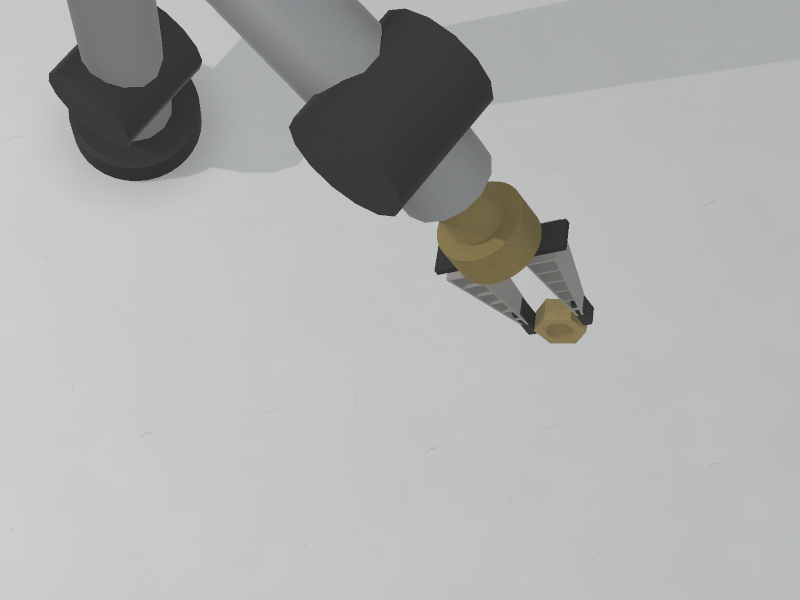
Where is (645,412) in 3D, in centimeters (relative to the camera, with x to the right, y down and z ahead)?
(20.5, 9.4, 139.1)

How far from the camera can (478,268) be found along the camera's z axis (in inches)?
42.38

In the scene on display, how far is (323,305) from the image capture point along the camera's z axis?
1408 millimetres

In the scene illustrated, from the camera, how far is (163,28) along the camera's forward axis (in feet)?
4.369

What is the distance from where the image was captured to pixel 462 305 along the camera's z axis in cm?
141.5

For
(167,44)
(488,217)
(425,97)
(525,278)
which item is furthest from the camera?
(525,278)

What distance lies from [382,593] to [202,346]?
254mm

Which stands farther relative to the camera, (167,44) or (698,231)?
(698,231)

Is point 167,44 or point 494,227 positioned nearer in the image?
point 494,227

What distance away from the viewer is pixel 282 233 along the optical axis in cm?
142.8

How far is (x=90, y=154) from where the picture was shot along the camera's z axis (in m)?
1.410

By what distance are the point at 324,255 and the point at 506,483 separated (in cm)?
24.9

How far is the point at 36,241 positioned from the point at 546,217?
0.437m

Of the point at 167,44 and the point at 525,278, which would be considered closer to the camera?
the point at 167,44

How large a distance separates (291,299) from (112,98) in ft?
0.751

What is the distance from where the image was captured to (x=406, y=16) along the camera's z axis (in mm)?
988

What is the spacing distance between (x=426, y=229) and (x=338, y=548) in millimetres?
287

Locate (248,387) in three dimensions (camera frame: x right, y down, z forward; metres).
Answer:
(-0.125, 0.072, 1.381)

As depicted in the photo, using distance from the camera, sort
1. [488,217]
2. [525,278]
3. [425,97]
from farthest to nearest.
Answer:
[525,278] → [488,217] → [425,97]

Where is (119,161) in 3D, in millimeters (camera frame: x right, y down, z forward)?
(-236, -117, 1405)

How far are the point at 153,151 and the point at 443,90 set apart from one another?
49.5 cm

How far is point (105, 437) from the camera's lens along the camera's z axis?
136.1 cm

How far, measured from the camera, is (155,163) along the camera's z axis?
4.625ft
